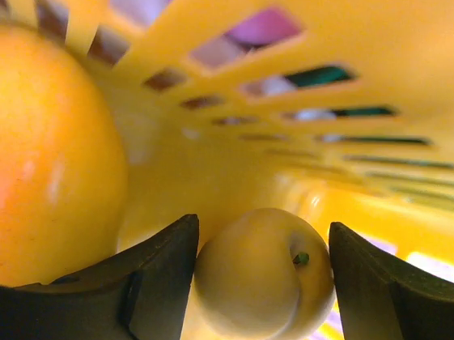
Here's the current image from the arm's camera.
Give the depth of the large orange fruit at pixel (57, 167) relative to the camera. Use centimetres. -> about 8.2 centimetres
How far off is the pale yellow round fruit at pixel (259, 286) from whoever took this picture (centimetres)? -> about 11.3 centimetres
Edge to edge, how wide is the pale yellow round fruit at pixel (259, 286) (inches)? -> about 2.3 inches
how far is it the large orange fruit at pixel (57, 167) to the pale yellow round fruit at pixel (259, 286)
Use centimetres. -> about 7.3 centimetres
